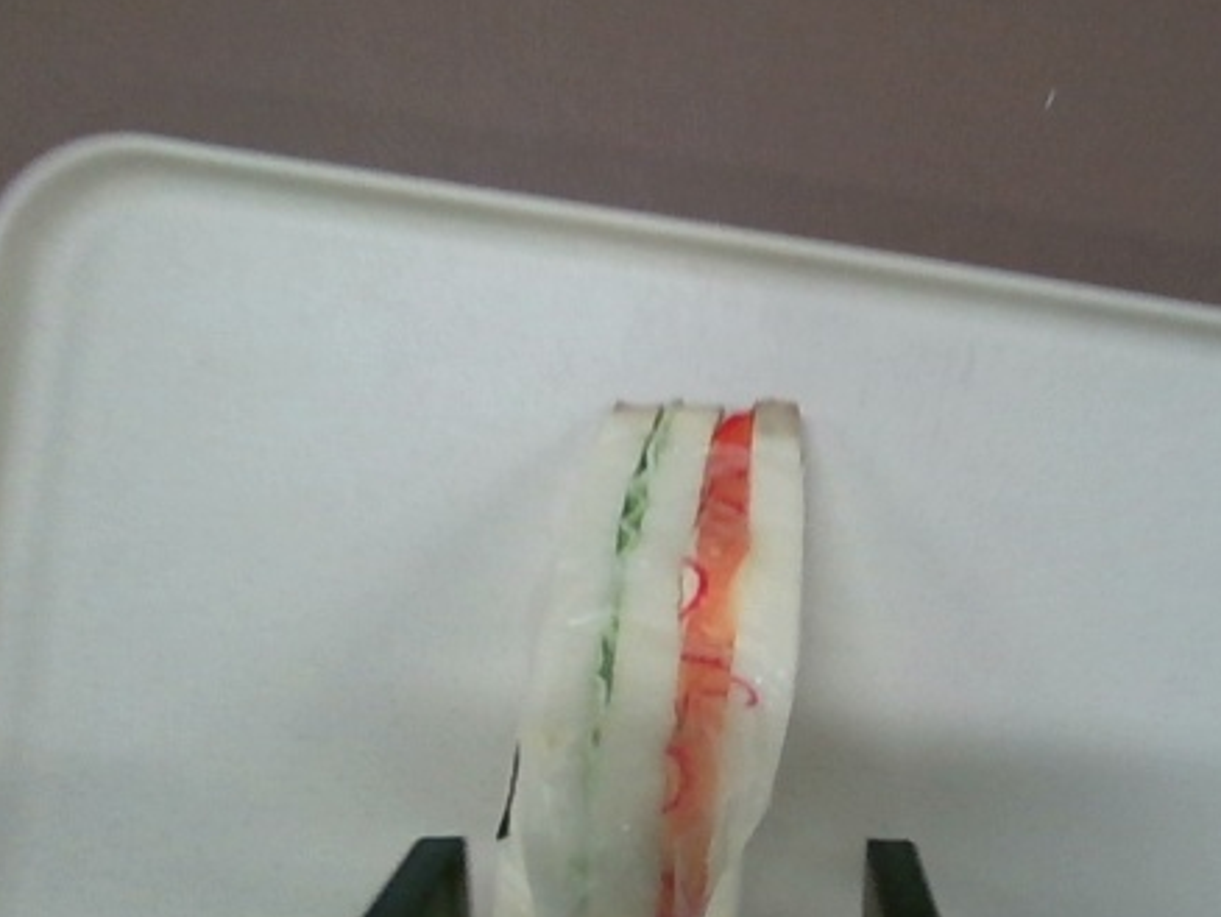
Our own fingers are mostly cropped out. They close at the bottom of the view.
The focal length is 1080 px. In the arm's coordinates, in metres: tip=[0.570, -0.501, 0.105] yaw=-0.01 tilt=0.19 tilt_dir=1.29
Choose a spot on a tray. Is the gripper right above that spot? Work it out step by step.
Tray: pixel (1175, 578)
Spot straight below the gripper: (672, 863)
Error right in the picture ≈ 0.125 m
Error up in the picture ≈ 0.043 m
Picture right, in the arm's axes = (cos(yaw), sin(yaw)) = (cos(-0.01), sin(-0.01)) = (1.000, -0.010)
Picture up, in the arm's axes = (-sin(yaw), cos(yaw)) = (0.010, 1.000)
Move = error right × picture right + error up × picture up = 0.125 × (1.000, -0.010) + 0.043 × (0.010, 1.000) = (0.125, 0.042) m
New position = tip + move = (0.570, -0.501) + (0.125, 0.042) = (0.695, -0.459) m
Distance to move = √(0.125² + 0.042²) = 0.132 m
Lined up (within 0.02 m)? 0.132 ≥ 0.02, so no
